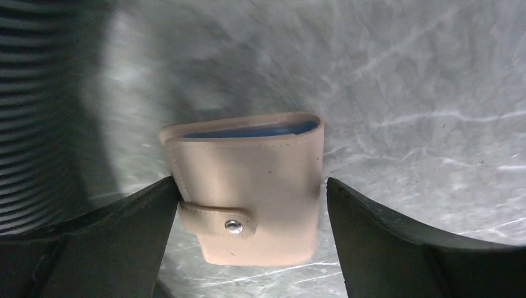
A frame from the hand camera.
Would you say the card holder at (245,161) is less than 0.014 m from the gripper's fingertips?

no

